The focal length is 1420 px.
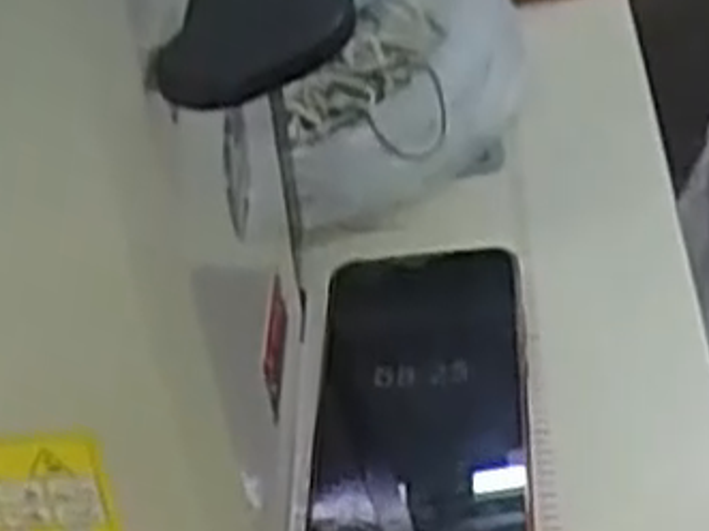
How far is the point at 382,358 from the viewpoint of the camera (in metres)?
0.53

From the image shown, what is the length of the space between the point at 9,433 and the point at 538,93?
1.103ft

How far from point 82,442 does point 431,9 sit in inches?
12.56

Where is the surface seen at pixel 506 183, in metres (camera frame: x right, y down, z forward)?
(0.065, -0.035, 0.603)

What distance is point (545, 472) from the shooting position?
19.11 inches

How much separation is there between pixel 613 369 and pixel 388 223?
126 millimetres

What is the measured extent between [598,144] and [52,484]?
1.016 ft

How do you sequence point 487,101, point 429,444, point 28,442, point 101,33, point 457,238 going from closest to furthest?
point 101,33 < point 28,442 < point 429,444 < point 457,238 < point 487,101

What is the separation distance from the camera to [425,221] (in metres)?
0.58

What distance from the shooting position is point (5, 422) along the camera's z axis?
38.5 cm

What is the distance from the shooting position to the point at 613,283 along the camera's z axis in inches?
22.16

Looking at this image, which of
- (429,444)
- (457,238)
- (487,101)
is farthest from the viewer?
(487,101)

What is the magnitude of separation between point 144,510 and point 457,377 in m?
0.15

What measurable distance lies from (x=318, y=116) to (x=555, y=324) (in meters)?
0.15

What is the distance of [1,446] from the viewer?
39.2 centimetres

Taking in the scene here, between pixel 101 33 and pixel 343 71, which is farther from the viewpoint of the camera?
pixel 343 71

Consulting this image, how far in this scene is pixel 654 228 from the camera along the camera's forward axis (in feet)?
1.94

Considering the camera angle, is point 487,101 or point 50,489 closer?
point 50,489

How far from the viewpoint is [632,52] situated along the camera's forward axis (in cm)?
65.2

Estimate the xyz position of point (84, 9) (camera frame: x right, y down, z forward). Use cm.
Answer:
(-5.6, -5.4, 30.1)

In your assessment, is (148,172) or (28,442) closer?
(148,172)

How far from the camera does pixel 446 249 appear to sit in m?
0.57

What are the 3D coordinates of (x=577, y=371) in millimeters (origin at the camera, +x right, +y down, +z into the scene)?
(82, 39, 521)
